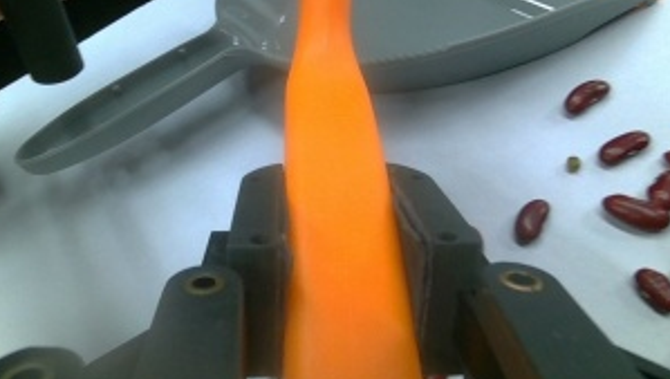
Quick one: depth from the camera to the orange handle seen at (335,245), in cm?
Roughly 8.5 centimeters.
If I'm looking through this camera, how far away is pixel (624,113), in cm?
16.9 centimeters.
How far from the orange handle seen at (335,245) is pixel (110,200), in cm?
Looks like 16.5 centimeters.
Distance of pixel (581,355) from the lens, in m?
Around 0.058 meters.
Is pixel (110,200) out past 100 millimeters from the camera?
Yes
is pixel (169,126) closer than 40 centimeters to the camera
Yes
